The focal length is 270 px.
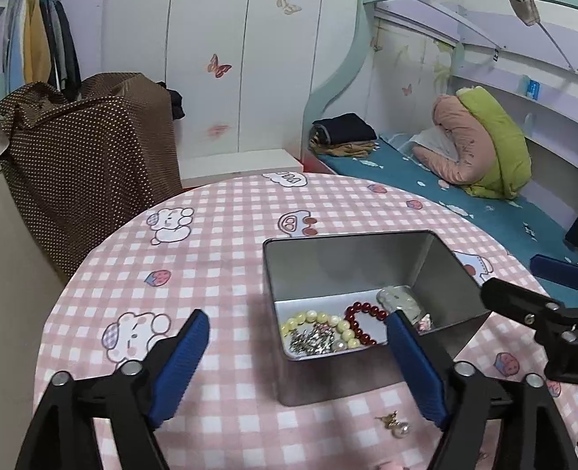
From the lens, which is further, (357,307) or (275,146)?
(275,146)

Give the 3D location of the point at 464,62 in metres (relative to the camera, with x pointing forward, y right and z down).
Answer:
(1.419, 1.288, -1.296)

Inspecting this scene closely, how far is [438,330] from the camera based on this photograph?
0.128 meters

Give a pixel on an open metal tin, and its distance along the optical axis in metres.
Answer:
(342, 240), 0.199 metres

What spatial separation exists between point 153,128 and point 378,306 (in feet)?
2.762

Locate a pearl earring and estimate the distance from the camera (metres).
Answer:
[398,425], 0.136 metres

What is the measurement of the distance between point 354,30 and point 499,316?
1641 mm

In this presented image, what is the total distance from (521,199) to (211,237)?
5.861 feet

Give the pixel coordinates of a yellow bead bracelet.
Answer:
[320, 319]

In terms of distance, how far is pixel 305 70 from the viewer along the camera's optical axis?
1.319 meters

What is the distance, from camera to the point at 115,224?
65.2cm

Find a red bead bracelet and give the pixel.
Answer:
[364,309]

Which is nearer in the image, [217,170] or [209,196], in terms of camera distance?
[209,196]

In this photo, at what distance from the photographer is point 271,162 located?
136.4cm

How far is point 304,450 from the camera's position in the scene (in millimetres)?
128

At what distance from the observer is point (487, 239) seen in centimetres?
32.9

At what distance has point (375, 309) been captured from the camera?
0.217 metres

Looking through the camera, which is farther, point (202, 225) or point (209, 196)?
point (209, 196)

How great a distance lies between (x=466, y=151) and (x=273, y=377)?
56.18 inches

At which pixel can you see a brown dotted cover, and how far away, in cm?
(88, 154), 55.3 cm

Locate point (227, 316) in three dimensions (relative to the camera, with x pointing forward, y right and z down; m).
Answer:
(0.214, -0.051, 0.066)

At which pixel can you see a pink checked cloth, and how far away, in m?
[218,265], 0.264 m

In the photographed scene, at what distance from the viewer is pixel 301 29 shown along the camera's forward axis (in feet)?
3.826
